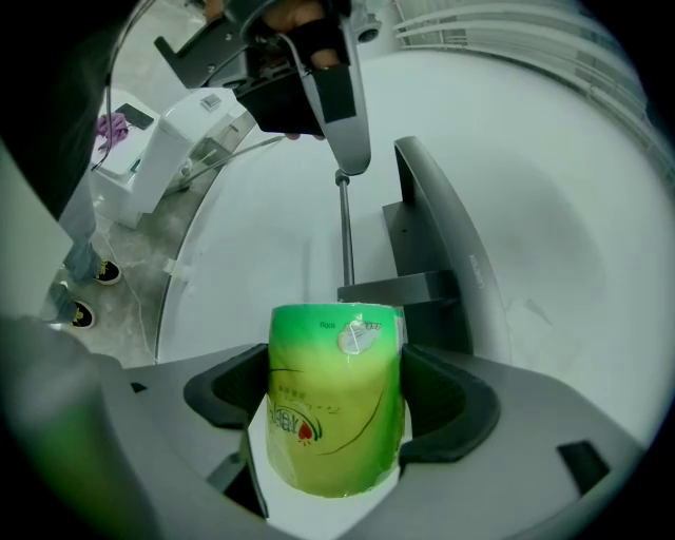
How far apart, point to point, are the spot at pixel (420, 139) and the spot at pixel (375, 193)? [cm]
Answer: ~16.6cm
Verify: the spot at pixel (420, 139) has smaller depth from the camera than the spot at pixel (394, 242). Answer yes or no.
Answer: no
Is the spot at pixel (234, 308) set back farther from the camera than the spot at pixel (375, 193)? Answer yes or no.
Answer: yes
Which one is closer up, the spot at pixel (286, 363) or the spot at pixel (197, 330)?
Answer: the spot at pixel (286, 363)
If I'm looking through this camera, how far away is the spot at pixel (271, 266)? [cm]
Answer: ~27.4cm
